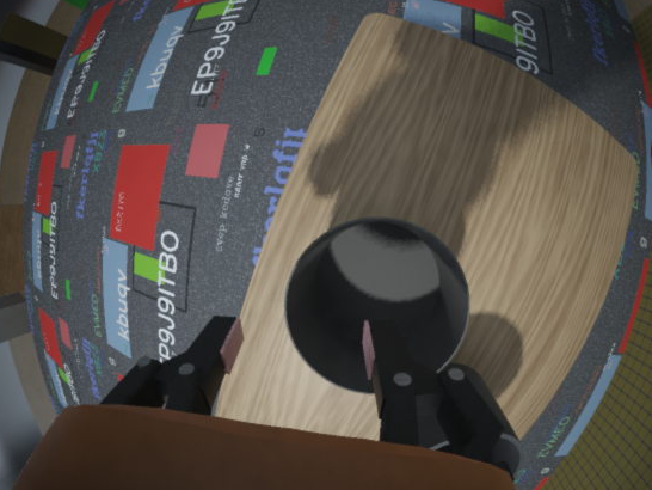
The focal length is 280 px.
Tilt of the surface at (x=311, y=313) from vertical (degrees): 0
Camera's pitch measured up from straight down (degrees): 11
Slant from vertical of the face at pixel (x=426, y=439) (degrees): 0
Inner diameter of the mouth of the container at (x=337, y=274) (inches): 3
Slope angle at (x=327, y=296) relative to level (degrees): 0
